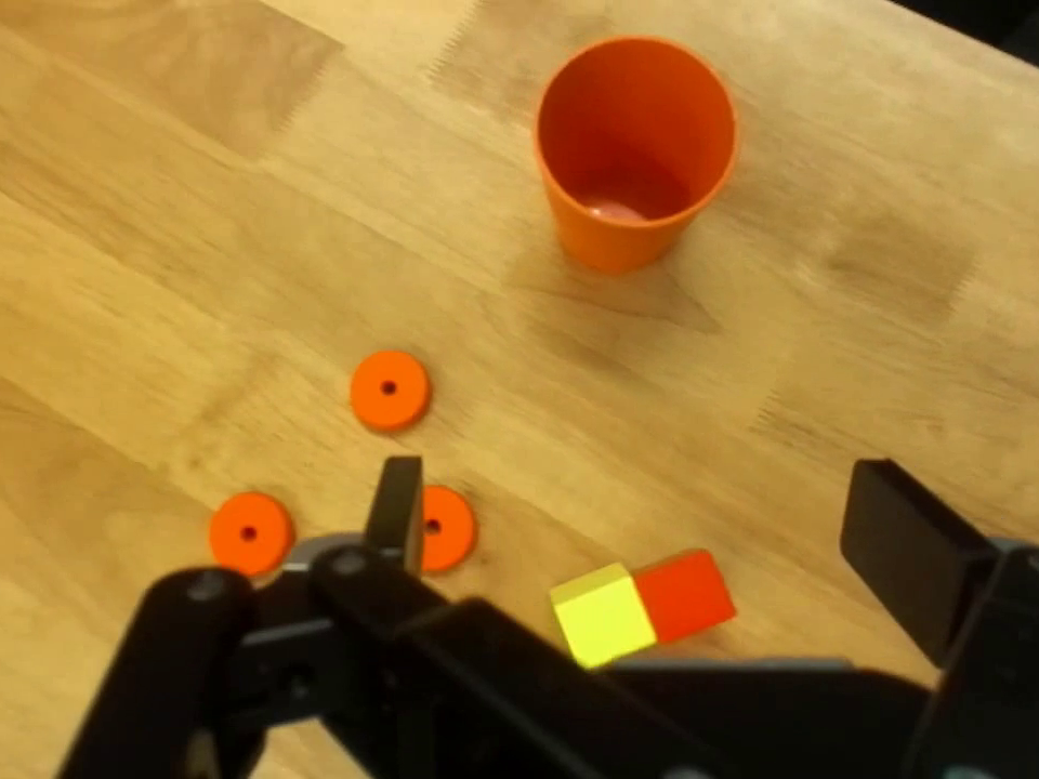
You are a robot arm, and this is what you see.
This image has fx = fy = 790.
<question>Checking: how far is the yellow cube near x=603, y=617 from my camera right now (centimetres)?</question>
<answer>The yellow cube near x=603, y=617 sits about 32cm away.</answer>
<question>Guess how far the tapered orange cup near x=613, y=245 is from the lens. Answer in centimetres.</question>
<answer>Approximately 32cm.</answer>
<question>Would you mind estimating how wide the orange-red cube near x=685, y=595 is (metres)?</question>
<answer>My estimate is 0.03m.</answer>
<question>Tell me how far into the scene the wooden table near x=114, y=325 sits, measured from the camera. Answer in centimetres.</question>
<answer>Roughly 38cm.</answer>
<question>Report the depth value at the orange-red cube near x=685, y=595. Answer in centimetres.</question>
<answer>I'd estimate 32cm.</answer>
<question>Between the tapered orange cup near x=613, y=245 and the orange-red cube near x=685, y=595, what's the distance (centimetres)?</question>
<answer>They're about 14cm apart.</answer>
